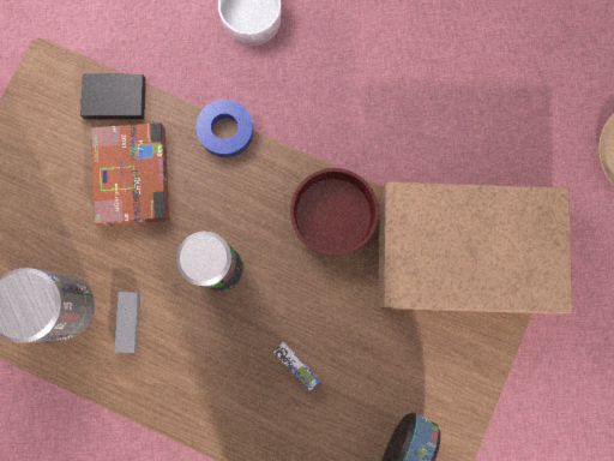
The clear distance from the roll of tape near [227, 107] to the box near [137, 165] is 40 millimeters.
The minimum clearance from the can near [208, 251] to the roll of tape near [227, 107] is 107 millimeters.
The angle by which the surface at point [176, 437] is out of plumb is 88°.
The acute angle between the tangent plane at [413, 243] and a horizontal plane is 0°.
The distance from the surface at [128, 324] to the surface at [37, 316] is 115 millimeters.
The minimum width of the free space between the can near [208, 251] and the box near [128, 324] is 71 millimeters.
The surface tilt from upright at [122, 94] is 90°.
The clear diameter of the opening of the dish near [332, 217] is 92 millimeters.
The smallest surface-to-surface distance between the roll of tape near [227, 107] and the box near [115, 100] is 67 millimeters.
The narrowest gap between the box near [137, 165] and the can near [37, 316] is 65 millimeters.
